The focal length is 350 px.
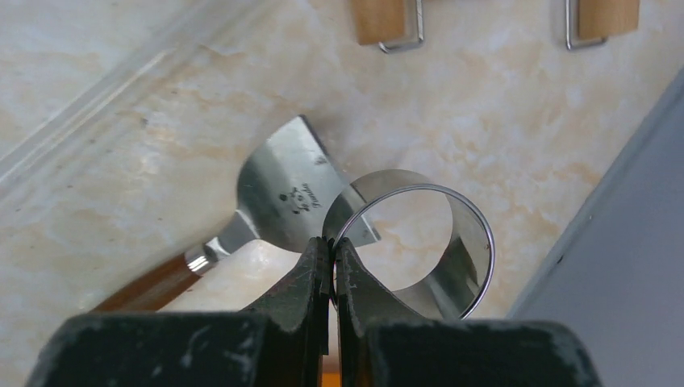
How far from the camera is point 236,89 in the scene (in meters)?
0.21

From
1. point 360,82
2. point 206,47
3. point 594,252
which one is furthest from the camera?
point 594,252

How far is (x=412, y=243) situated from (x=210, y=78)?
0.587 ft

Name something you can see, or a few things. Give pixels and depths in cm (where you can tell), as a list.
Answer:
- spatula [291, 189]: 21.7 cm
- ring cutter [402, 179]

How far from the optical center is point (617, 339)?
273mm

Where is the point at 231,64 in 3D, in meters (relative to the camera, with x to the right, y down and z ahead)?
(-0.066, -0.079, 0.208)

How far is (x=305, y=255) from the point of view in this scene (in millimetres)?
121

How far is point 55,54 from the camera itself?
0.624 feet

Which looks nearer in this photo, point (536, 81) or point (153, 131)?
point (153, 131)

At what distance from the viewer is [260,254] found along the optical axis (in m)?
0.25

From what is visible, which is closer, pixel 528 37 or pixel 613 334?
pixel 528 37

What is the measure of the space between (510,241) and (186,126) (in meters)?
0.25

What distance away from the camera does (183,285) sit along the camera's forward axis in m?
0.22

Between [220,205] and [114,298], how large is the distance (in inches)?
3.53

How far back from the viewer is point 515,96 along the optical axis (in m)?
0.25

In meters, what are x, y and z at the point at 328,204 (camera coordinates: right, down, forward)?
(-0.008, 0.005, 0.216)

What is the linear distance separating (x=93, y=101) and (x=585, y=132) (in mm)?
338

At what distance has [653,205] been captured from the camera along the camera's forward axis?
0.949 feet
